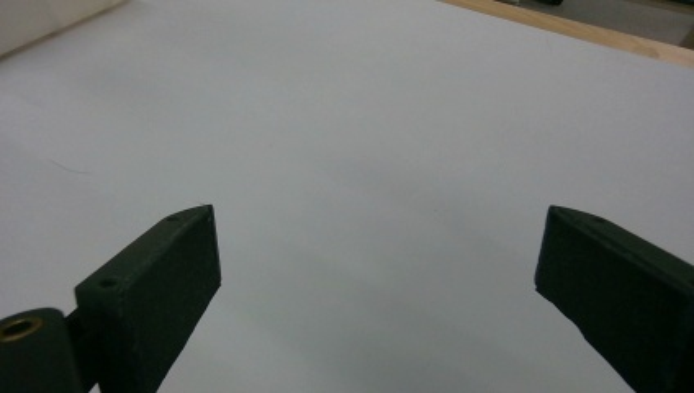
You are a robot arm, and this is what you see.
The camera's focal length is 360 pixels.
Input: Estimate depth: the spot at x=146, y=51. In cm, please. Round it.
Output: 29
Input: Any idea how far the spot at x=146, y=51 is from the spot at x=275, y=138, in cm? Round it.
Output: 15
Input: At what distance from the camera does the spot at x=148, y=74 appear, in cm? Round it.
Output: 27
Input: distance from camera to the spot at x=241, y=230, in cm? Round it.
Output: 18
